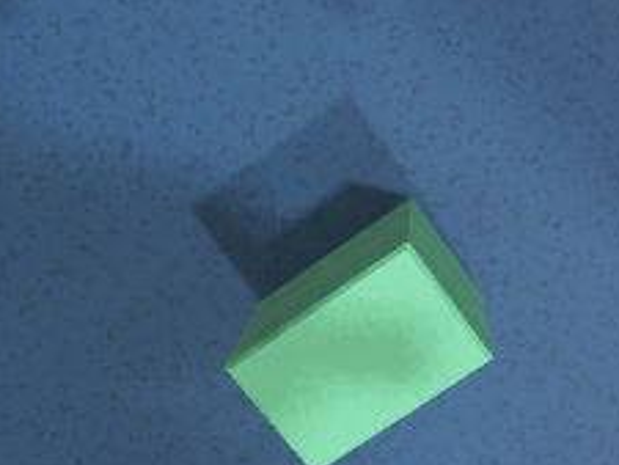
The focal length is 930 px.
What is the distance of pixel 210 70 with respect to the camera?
0.212m

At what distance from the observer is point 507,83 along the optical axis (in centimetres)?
20.5

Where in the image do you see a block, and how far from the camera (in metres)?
(361, 337), 0.180 metres

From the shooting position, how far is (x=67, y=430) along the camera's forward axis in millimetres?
239

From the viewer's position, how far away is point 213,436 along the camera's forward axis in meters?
0.235

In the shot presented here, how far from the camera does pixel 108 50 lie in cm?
21.4

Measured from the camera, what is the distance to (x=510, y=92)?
0.672ft

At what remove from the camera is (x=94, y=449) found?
239mm

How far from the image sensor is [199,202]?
0.220 m
